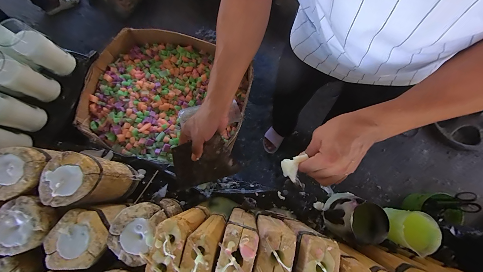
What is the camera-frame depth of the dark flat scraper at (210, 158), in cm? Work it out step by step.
Edges: (176, 182), (238, 162)
Physical size parallel to the image plane ≈ 14.3 cm
Size in pixels = sqrt((238 - 176)^2 + (182 - 162)^2) = 65 px
Focal length ≈ 200 px
Depth = focal length * physical size / size in pixels = 200 * 14.3 / 65 = 44.0 cm
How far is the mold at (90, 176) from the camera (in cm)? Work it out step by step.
Edges: (38, 182), (142, 177)
Physical size parallel to the image plane ≈ 21.1 cm
Size in pixels = sqrt((142 - 38)^2 + (182 - 177)^2) = 104 px
Depth = focal length * physical size / size in pixels = 200 * 21.1 / 104 = 40.6 cm
